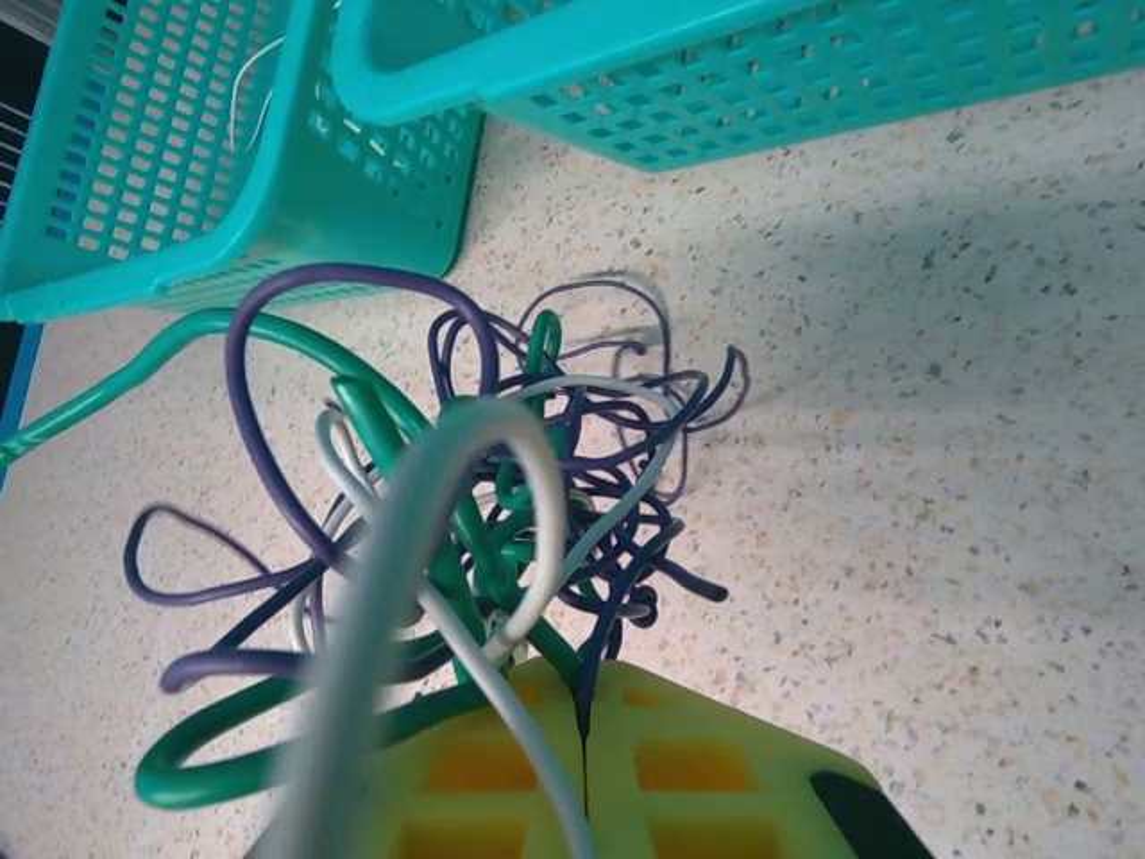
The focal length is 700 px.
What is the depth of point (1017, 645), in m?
0.161
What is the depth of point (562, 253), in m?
0.269
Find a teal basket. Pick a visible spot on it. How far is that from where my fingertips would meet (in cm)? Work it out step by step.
Where the fingertips would meet: at (585, 696), depth: about 9.3 cm
Teal basket: at (653, 85), depth: about 17.3 cm
Ahead = object depth - fingertip depth = 17.3 - 9.3 = 8.0 cm
Right of the fingertips: about 1.8 cm
Down from the fingertips: about -12.2 cm
Distance = sqrt(ahead^2 + right^2 + down^2) = sqrt(8.0^2 + 1.8^2 + (-12.2)^2) = 14.7 cm
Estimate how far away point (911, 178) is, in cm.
19.7
